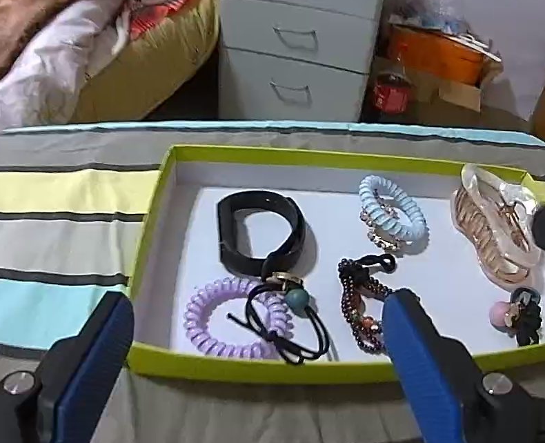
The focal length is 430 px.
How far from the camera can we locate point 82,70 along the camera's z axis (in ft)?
1.966

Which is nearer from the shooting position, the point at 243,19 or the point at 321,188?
the point at 321,188

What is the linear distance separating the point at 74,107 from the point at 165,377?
0.534 meters

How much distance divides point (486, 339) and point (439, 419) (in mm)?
177

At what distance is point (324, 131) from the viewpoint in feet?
1.164

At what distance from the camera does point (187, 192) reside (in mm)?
286

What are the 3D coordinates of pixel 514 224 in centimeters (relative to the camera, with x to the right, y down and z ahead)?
(16.1, 0.5, 25.0)

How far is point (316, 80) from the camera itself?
39.27 inches

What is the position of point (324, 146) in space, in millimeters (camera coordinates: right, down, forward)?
(43, -60, 340)

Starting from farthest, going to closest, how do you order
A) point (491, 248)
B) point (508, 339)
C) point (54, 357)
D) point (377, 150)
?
point (377, 150) > point (491, 248) > point (508, 339) > point (54, 357)

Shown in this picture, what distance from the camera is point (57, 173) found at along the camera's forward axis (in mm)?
292

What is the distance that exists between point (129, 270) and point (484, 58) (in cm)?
116.5

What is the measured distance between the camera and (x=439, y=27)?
1094 millimetres

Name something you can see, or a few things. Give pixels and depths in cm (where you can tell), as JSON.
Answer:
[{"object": "purple coil tie", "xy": [194, 318]}, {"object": "green-rimmed white tray", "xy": [263, 366], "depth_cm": 17.8}, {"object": "cola bottle", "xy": [390, 94], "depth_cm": 105.3}, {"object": "light blue coil tie", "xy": [414, 221]}, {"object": "small pink charm", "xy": [514, 311], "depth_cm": 22.1}, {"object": "dark beaded bracelet", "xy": [356, 304]}]

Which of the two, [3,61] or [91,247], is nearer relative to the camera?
[91,247]

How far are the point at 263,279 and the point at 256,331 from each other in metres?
0.033

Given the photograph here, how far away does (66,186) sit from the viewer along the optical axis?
283mm

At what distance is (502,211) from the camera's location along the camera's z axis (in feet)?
0.843
